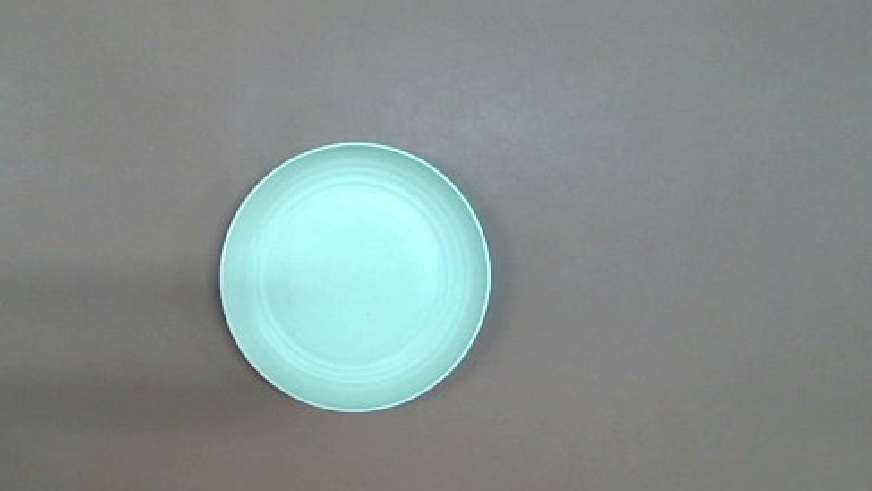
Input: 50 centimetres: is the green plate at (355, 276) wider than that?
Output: no
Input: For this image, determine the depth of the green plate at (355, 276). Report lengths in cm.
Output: 59.0 centimetres
